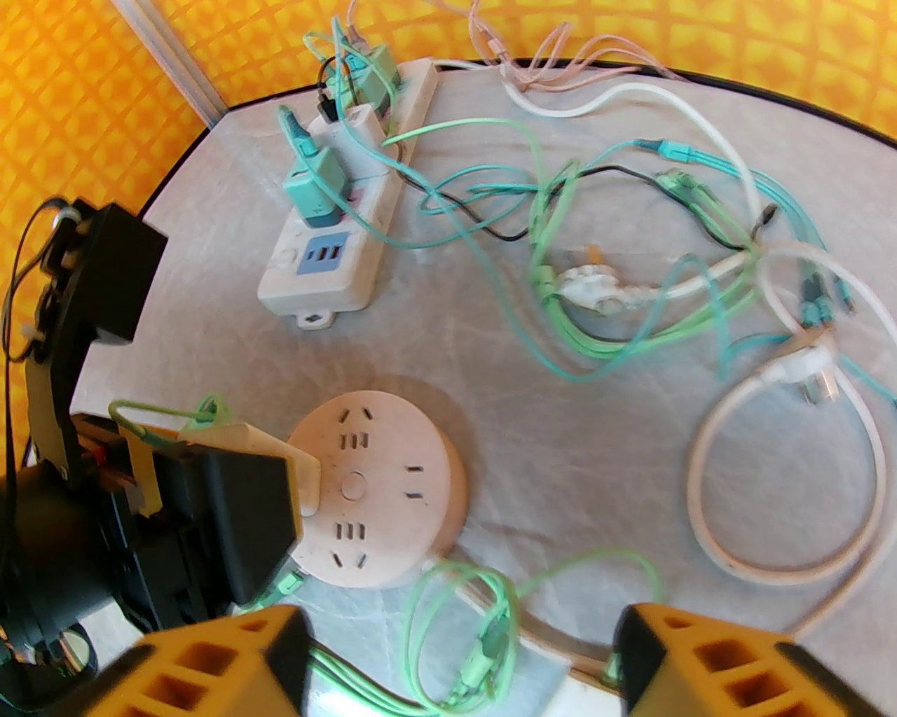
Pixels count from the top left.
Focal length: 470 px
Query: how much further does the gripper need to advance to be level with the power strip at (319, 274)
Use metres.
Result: roughly 0.230 m
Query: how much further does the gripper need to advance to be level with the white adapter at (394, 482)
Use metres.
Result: roughly 0.114 m
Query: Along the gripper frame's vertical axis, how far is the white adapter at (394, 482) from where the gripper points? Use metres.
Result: down: 0.057 m
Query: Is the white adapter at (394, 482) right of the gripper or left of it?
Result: left
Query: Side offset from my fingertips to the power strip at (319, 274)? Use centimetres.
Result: left: 8.5 cm
